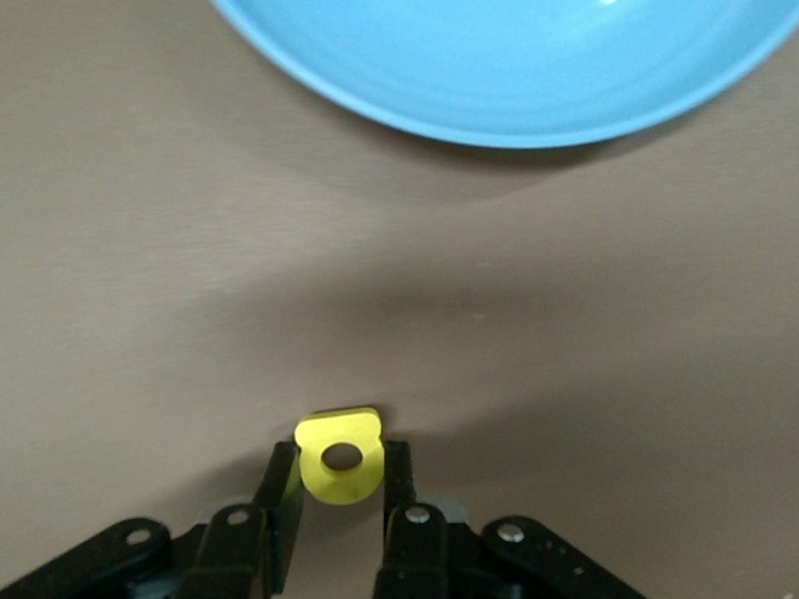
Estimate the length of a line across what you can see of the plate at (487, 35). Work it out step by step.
Physical size ≈ 14.7 cm
Opposite edges: (244, 35), (788, 35)
Size in the image = 788 - 244 = 544 px
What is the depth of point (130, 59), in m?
0.165
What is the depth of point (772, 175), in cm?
17.0
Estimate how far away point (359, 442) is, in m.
0.154
